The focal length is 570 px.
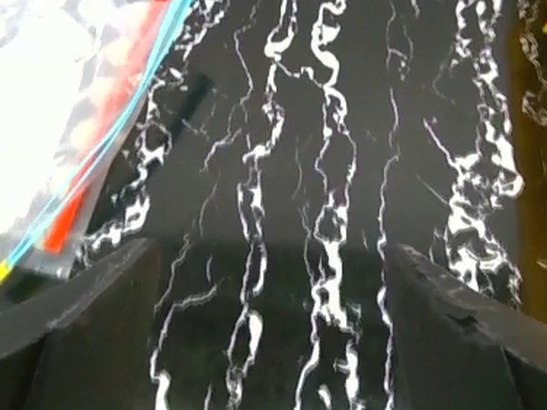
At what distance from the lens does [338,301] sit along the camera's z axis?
40.5cm

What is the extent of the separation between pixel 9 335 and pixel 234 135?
0.37 meters

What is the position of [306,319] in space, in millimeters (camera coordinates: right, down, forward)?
(23, 80, 401)

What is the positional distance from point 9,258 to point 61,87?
151 mm

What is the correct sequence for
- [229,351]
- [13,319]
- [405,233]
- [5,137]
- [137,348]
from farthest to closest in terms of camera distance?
[5,137], [405,233], [229,351], [137,348], [13,319]

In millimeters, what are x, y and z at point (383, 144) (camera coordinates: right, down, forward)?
(87, -48, 450)

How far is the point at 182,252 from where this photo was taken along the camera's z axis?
0.42 meters

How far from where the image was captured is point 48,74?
0.47 metres

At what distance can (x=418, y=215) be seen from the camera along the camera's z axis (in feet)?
1.40

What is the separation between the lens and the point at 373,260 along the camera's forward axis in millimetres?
416

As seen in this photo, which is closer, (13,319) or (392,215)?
(13,319)

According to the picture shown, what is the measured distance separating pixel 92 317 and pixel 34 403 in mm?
24

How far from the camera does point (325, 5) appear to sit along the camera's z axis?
0.50 metres

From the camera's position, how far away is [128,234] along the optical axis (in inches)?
16.70

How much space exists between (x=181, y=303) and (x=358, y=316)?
126 millimetres

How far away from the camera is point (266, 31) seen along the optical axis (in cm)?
49.0

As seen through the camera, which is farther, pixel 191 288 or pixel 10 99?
pixel 10 99

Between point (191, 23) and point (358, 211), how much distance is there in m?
0.22

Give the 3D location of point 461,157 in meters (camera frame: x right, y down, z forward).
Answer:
(0.149, -0.038, 0.445)

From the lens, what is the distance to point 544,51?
48.1cm

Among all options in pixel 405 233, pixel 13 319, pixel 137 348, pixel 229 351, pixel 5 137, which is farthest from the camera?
pixel 5 137

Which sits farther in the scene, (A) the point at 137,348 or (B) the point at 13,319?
(A) the point at 137,348

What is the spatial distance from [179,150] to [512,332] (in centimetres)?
38.2
